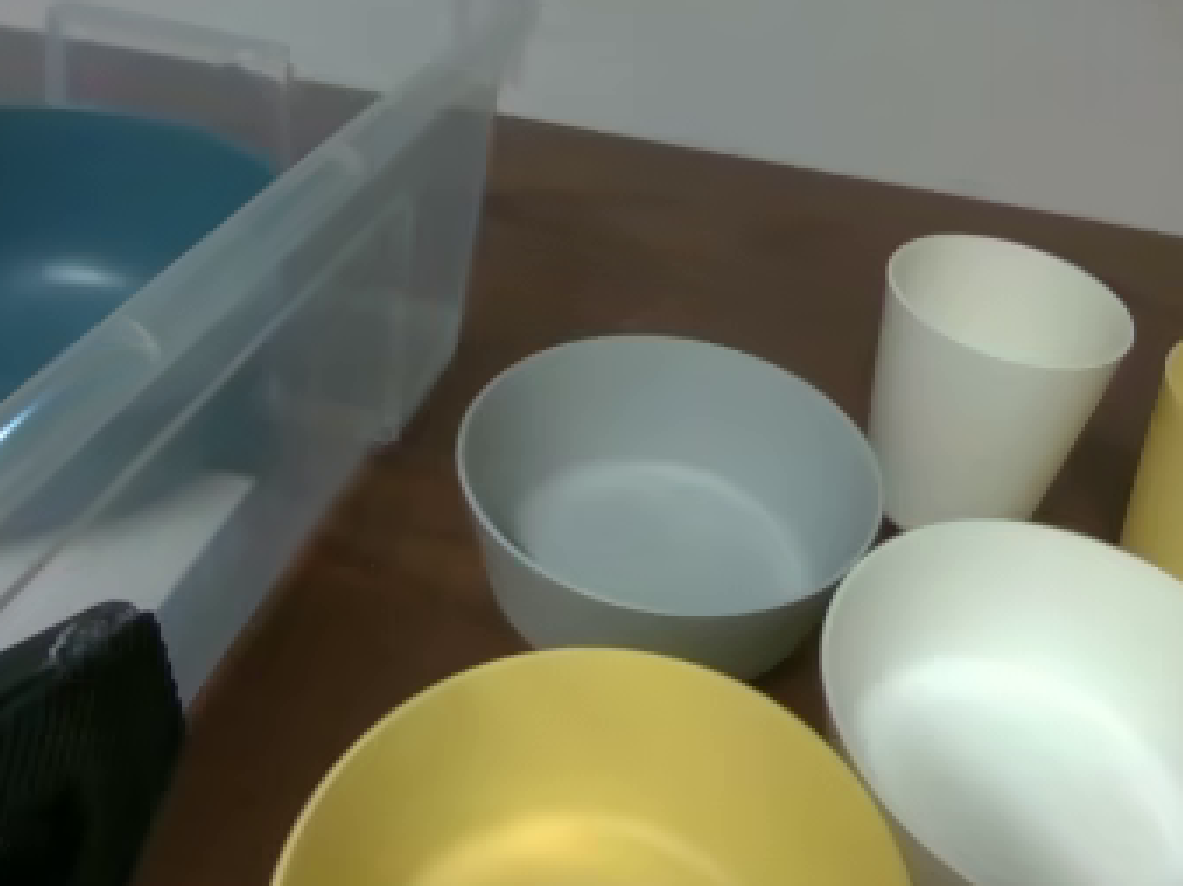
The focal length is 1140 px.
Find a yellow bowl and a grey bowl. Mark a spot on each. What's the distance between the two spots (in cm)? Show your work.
Yellow bowl: pixel (589, 793), depth ≈ 26.2 cm
Grey bowl: pixel (666, 471), depth ≈ 38.0 cm
Difference across the image ≈ 5.9 cm
Depth difference = 38.0 - 26.2 = 11.8 cm
Total distance = √(difference across the image² + depth difference²) = √(5.9² + 11.8²) = 13.2 cm
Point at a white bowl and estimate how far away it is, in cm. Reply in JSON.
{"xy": [1041, 674], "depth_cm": 31.9}
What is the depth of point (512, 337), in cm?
44.3
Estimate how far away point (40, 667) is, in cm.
7.9
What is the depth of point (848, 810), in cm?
23.1
